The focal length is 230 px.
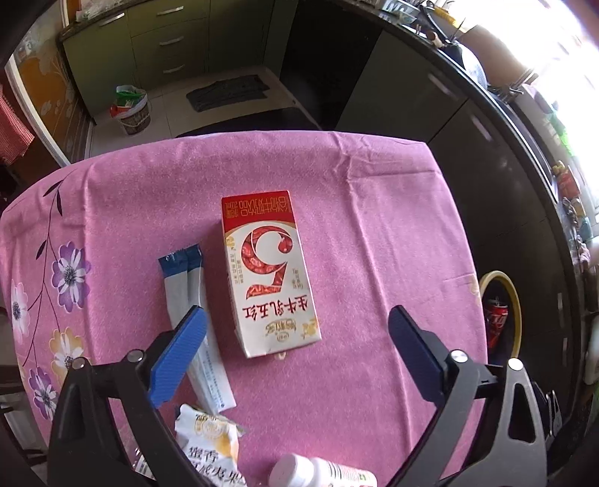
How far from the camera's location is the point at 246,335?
133 millimetres

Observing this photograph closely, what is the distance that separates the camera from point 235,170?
193 millimetres

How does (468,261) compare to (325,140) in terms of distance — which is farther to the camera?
(468,261)

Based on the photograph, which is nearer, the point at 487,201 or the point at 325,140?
the point at 325,140

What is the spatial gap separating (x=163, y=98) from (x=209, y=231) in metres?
1.560

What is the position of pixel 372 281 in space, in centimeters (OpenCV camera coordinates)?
(7.0, 3.2, 20.3)

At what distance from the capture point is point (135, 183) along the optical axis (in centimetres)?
16.6

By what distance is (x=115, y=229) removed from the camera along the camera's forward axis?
0.161m

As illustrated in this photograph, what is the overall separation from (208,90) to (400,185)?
1527mm

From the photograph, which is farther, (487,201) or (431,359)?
(487,201)

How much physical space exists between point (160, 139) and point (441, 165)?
1.343 m

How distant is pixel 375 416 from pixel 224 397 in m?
0.138

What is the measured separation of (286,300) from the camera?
0.147 metres

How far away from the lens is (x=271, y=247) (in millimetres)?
155

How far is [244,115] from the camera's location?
1169 millimetres

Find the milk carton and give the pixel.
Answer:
(268, 273)

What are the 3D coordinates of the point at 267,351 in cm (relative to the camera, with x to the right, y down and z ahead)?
(-1.9, 6.7, 13.3)

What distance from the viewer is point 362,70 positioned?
70.3cm
